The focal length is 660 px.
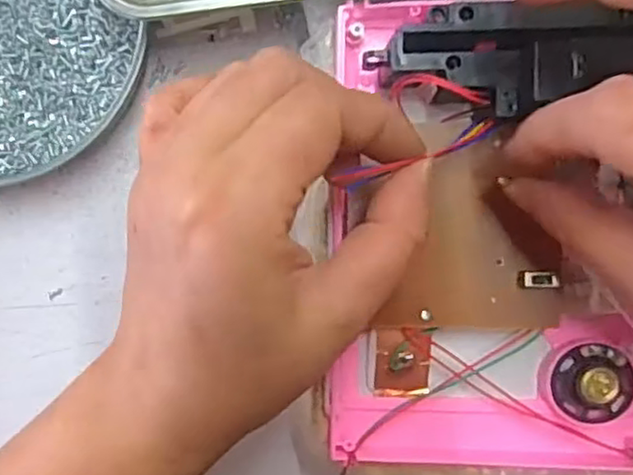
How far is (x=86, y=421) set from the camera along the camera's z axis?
0.201m

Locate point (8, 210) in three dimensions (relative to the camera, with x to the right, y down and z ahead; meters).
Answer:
(-0.138, -0.012, 0.278)

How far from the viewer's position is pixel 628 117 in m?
0.177

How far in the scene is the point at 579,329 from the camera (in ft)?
0.859

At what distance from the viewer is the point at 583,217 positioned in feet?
0.695

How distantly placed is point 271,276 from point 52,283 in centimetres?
14.6

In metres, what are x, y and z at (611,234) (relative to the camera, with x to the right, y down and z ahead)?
(0.080, 0.000, 0.207)

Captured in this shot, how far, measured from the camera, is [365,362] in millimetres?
257

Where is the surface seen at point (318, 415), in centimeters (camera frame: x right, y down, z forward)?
(-0.1, 6.7, 24.6)

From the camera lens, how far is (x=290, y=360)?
0.624 ft

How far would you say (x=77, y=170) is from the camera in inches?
10.97

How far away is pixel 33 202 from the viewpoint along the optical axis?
279 millimetres

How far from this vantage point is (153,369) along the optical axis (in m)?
0.190

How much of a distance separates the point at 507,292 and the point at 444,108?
0.070 m
